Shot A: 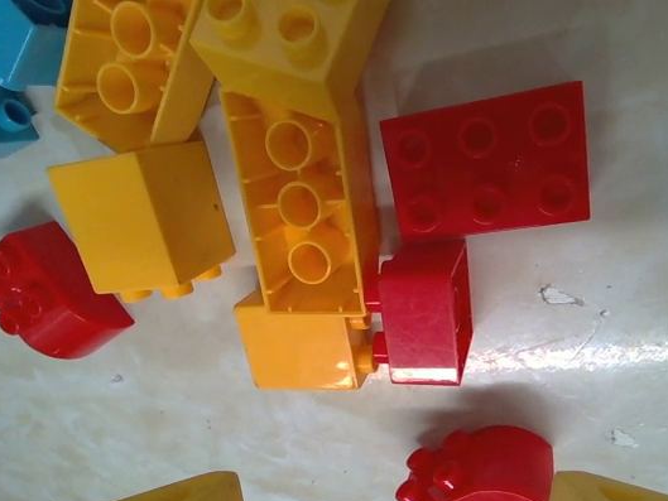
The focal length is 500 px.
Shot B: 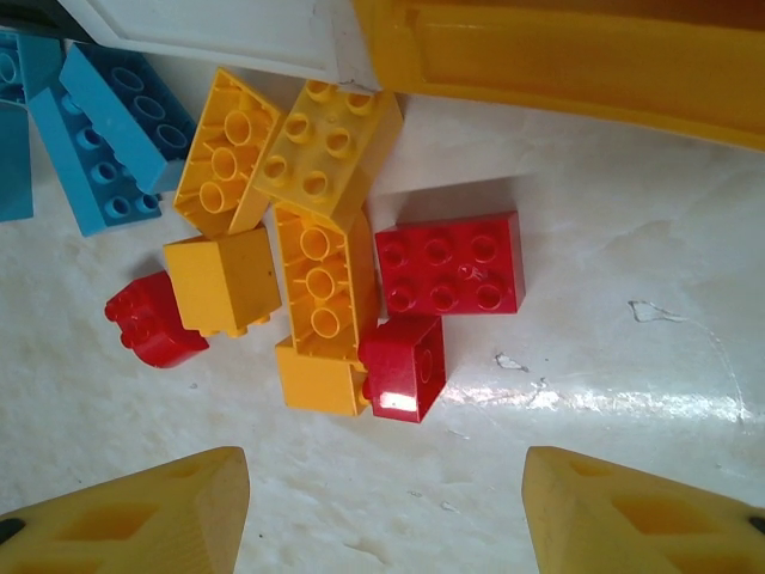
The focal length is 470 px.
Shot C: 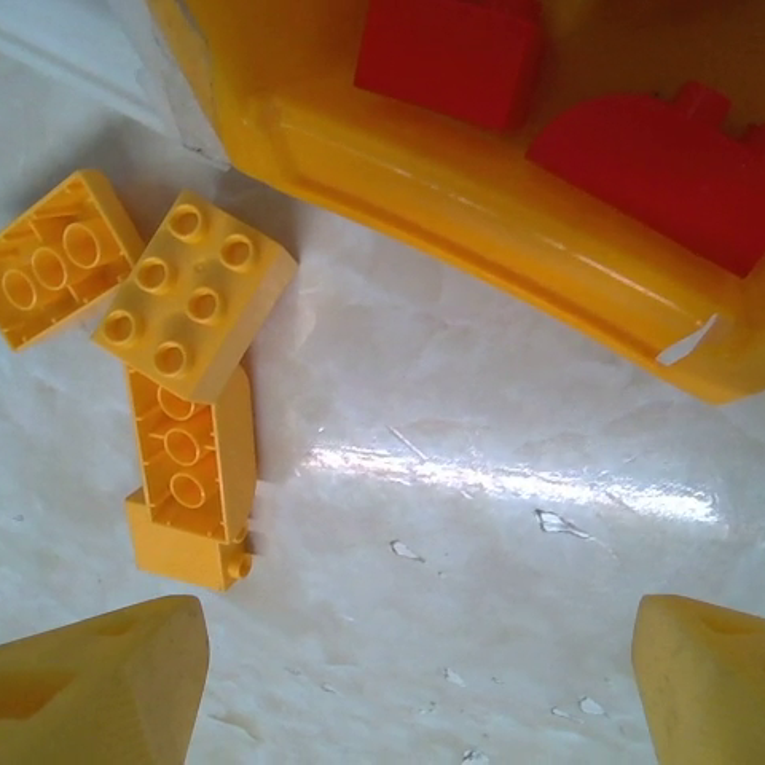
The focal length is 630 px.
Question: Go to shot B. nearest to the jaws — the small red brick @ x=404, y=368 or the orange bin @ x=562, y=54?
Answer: The small red brick

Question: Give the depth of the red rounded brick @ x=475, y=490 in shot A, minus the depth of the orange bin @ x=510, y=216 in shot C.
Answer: 3.1 centimeters

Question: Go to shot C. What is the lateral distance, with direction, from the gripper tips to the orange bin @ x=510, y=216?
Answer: Right by 1.7 centimeters

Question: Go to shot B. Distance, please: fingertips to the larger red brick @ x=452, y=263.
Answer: About 8.4 centimeters

